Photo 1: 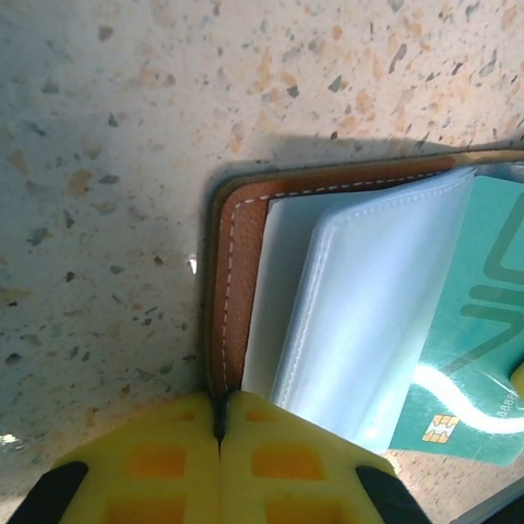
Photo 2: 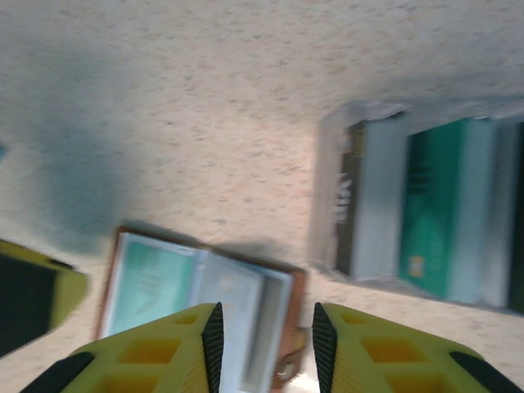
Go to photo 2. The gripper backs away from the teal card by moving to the right.
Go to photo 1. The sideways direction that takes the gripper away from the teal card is left.
